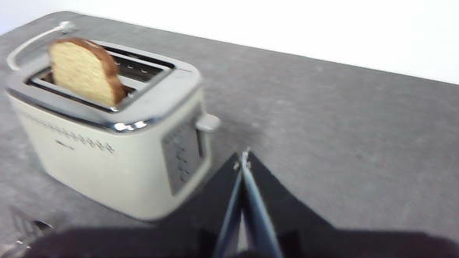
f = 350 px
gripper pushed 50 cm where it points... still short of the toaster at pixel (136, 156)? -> No
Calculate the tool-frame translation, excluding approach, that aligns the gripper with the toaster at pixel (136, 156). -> Left: 11.9 cm / down: 13.5 cm
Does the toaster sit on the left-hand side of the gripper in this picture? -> Yes
